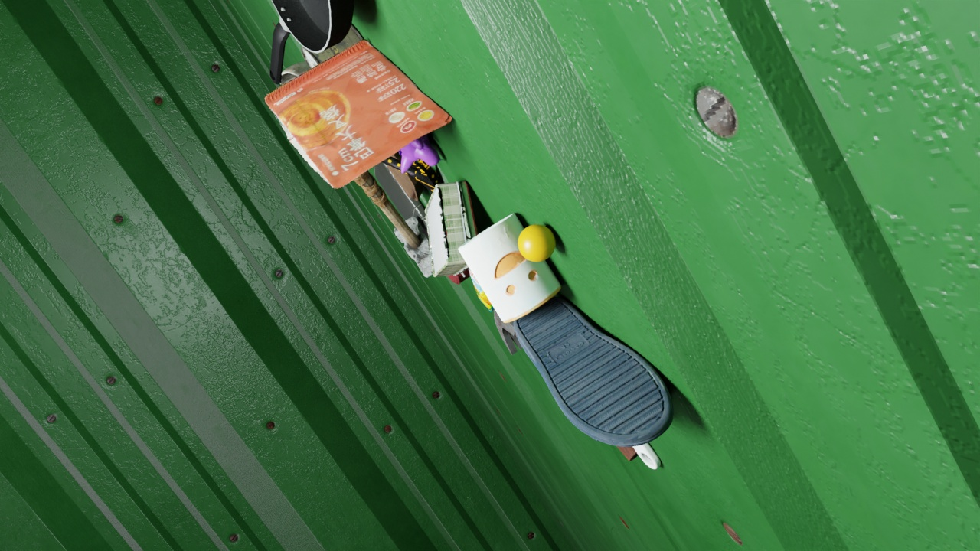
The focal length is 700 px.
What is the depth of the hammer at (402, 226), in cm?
119.0
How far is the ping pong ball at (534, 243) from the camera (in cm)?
75.0
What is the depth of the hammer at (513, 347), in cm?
103.0
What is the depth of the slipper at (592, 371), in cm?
79.3
